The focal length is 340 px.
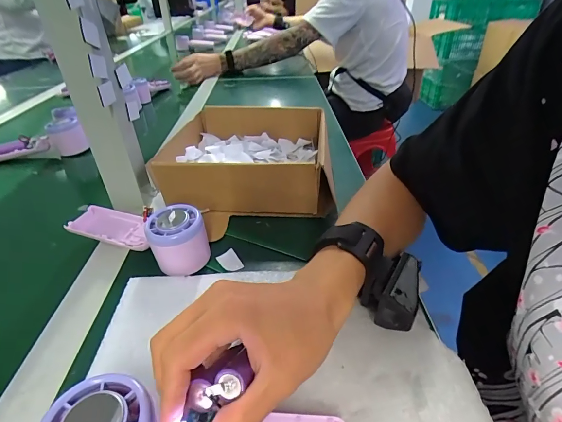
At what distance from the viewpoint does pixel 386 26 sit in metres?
1.16

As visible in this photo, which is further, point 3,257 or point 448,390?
point 3,257

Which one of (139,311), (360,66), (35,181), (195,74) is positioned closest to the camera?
(139,311)

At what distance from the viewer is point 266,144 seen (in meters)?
0.54

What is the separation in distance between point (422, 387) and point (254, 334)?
0.458ft

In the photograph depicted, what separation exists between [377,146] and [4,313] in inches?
51.48

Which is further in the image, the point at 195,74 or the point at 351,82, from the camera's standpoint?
the point at 351,82

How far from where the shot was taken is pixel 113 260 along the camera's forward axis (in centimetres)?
35.1

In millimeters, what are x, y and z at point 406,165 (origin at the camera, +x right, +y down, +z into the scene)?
(126, -45, 336)

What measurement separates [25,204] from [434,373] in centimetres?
67.1

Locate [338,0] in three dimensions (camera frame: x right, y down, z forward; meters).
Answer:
(0.177, -0.654, 1.042)

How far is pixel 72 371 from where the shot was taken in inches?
10.29

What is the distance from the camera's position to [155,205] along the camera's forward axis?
1.429ft

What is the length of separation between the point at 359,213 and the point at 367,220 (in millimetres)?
16

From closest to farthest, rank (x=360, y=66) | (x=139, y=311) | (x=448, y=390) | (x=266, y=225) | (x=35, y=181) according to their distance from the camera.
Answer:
1. (x=448, y=390)
2. (x=139, y=311)
3. (x=266, y=225)
4. (x=35, y=181)
5. (x=360, y=66)

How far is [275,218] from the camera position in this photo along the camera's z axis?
419mm

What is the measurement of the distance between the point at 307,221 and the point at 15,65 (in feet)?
4.95

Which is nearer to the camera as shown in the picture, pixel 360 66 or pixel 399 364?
pixel 399 364

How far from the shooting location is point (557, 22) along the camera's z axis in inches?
8.00

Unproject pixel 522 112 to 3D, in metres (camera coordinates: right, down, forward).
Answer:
(0.161, -0.066, 0.225)

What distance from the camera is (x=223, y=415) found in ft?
0.57

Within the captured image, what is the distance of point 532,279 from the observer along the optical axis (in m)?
0.21

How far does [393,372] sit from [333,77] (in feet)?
4.25
